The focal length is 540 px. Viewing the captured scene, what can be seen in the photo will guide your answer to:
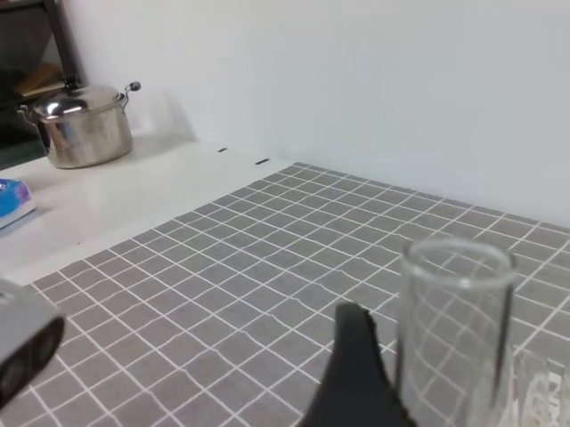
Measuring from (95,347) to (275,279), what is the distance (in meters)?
0.22

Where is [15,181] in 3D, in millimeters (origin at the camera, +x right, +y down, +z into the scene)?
(-482, -87, 1013)

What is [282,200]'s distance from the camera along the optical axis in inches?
34.96

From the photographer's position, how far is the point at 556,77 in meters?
0.63

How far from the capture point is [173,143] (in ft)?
4.15

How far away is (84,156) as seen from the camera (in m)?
1.22

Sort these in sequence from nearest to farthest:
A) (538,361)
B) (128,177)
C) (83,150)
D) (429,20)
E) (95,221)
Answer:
(538,361)
(429,20)
(95,221)
(128,177)
(83,150)

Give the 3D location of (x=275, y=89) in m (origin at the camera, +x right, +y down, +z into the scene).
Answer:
(0.000, -0.257, 1.001)

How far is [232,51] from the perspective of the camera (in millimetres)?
1051

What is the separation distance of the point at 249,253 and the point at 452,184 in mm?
318

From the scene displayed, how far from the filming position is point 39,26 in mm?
1708

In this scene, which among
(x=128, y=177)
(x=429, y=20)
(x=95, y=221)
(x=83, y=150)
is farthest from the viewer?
(x=83, y=150)

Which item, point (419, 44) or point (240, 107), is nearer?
point (419, 44)

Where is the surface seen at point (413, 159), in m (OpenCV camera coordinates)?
(0.212, -0.106, 0.832)

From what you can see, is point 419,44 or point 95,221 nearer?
point 419,44

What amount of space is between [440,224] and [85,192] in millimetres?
659

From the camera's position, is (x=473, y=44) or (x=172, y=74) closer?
(x=473, y=44)

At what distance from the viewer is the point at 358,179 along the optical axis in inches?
36.55

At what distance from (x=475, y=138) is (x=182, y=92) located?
726mm

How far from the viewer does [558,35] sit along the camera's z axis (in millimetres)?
609

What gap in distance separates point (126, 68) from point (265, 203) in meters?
0.73

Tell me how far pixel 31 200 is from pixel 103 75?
61.5 cm

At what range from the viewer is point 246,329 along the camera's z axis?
1.906ft
